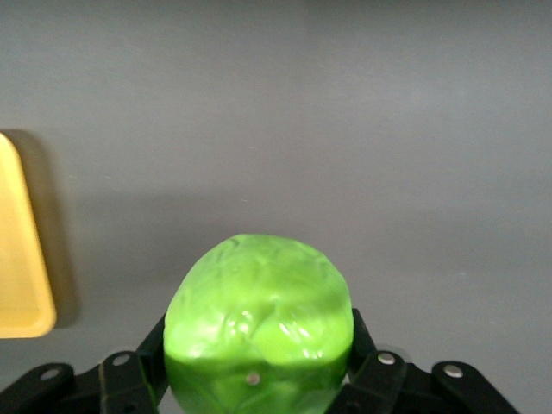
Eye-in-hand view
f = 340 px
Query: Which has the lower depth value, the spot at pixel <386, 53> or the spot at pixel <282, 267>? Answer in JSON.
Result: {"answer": "spot at pixel <282, 267>"}
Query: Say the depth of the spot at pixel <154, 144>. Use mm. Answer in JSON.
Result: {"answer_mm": 385}
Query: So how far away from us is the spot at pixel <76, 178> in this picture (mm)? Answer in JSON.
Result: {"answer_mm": 397}
